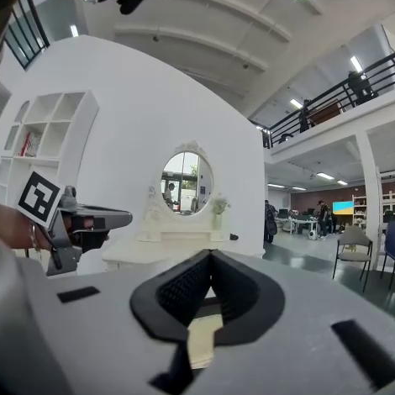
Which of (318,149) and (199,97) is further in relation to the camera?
(318,149)

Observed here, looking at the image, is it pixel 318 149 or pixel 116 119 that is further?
pixel 318 149

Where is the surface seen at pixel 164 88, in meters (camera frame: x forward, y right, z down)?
(1.078, -0.389, -1.160)

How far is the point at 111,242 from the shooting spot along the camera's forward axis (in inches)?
36.75

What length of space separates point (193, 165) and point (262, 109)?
5127mm

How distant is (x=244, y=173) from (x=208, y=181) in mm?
422

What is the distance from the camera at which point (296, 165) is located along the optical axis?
11.826ft

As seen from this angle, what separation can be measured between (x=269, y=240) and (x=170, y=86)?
4.562 meters

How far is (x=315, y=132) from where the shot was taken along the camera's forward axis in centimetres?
190.0

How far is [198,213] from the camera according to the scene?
1096mm

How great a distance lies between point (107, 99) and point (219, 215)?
159.3 centimetres

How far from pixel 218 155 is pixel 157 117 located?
0.713 metres

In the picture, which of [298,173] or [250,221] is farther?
[298,173]

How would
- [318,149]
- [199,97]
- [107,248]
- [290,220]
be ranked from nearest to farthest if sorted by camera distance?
[107,248] < [199,97] < [318,149] < [290,220]

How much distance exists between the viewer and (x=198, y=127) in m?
1.145

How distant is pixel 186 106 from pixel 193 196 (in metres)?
0.937

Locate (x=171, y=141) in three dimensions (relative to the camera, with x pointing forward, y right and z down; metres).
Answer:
(1.076, -0.240, -0.502)

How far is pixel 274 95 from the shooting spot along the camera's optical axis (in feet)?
10.189

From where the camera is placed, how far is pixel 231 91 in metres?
4.405

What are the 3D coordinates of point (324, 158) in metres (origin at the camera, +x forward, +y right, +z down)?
(2.710, 3.979, -1.150)

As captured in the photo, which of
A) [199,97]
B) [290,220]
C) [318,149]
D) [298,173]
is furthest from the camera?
[290,220]

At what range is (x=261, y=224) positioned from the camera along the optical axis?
51.40 inches

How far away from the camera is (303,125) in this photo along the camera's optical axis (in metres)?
2.347
